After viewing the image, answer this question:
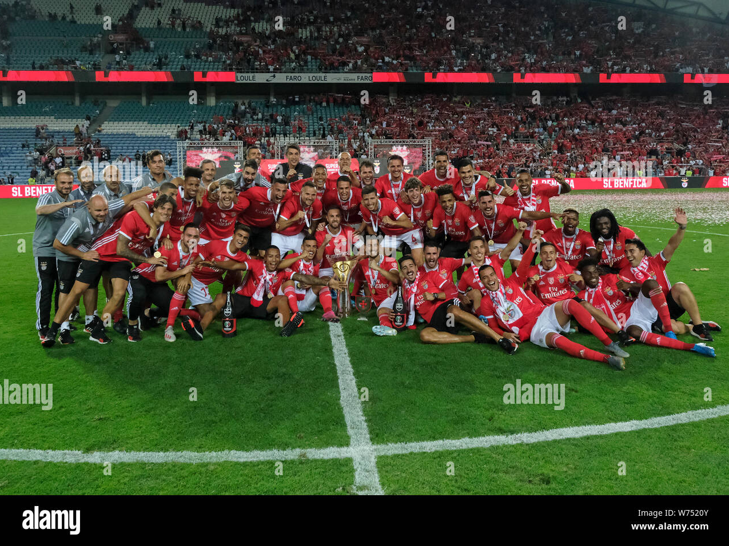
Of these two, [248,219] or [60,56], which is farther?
[60,56]

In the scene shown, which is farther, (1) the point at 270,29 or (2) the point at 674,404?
(1) the point at 270,29

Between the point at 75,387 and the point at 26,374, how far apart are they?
2.38 feet

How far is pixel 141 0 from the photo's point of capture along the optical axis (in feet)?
142

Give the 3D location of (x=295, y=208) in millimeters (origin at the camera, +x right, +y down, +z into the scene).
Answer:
(-1027, -956, 8111)

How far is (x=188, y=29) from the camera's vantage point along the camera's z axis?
41.6 meters

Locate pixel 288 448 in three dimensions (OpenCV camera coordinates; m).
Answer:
(-0.56, 1.28, 3.99)

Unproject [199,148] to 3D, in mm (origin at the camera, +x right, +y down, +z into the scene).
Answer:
(-9110, -6913, 30218)

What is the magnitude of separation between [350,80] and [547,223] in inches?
1224

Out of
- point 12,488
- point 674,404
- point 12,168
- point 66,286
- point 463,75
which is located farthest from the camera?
point 463,75

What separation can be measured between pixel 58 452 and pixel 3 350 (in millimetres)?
2971

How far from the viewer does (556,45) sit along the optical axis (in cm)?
4241

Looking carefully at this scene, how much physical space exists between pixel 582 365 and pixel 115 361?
16.0ft

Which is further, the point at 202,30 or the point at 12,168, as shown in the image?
the point at 202,30

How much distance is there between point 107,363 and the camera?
18.8ft

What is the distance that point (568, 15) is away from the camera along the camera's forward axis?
45.3 metres

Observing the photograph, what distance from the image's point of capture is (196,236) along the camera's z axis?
690cm

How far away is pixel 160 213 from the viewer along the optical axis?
658cm

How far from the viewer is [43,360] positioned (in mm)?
5885

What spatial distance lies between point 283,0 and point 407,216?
42.3 metres

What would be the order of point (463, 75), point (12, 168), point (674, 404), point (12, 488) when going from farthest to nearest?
point (463, 75) → point (12, 168) → point (674, 404) → point (12, 488)

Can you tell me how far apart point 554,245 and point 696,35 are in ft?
158

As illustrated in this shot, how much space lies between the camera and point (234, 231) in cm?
747
